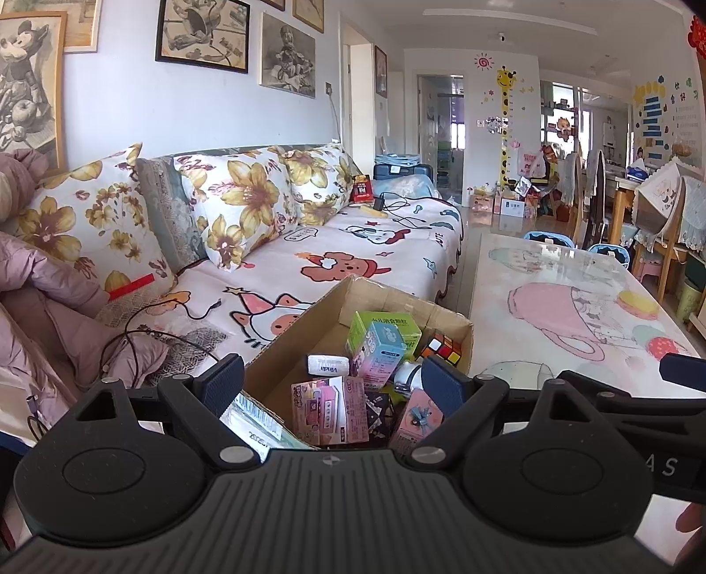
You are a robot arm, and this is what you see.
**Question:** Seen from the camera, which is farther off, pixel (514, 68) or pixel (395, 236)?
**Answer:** pixel (514, 68)

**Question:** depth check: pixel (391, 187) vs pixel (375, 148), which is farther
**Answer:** pixel (375, 148)

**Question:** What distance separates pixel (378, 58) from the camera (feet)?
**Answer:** 8.2ft

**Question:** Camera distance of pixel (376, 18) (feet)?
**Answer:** 7.7ft

